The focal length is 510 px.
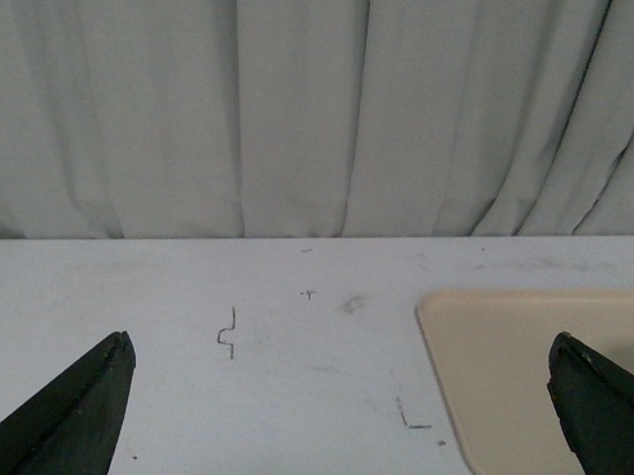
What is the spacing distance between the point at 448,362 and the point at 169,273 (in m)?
0.300

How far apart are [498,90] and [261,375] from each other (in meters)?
0.359

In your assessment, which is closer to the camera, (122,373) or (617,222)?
(122,373)

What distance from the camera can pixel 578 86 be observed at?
52.2 cm

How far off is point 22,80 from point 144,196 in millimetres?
165

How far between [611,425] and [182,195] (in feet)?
1.697

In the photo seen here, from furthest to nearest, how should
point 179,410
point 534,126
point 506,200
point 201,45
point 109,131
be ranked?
point 506,200 > point 534,126 > point 109,131 > point 201,45 > point 179,410

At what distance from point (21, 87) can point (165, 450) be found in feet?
1.160

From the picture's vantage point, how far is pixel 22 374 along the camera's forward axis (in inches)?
16.42

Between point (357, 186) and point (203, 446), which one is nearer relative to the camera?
point (203, 446)

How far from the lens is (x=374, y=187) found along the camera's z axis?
563 millimetres

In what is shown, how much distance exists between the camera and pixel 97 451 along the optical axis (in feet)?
0.276

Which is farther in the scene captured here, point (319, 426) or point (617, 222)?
point (617, 222)

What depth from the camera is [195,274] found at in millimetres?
549

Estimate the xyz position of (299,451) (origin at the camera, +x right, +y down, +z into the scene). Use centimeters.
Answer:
(-1.3, 15.4, 36.9)

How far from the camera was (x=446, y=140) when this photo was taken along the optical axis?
532 millimetres

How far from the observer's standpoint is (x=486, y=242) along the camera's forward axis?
24.77 inches

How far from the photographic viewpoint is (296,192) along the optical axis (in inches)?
22.21

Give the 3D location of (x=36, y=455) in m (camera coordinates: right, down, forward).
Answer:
(-0.038, 0.029, 0.066)

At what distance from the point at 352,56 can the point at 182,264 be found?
0.934ft

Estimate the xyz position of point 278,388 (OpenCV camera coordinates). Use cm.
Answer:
(-3.2, 12.3, 41.9)

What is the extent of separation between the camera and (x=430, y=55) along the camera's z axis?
0.475 m

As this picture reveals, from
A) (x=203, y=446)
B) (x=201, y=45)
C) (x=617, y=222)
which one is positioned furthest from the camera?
(x=617, y=222)
